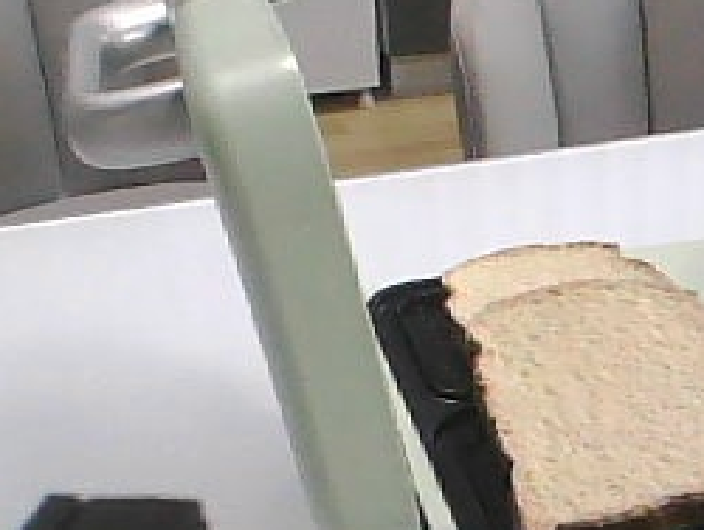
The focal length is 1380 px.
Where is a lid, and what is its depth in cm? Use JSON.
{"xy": [243, 83], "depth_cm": 36.6}
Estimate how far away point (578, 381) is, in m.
0.527
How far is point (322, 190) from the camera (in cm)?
36.3
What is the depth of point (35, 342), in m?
0.752
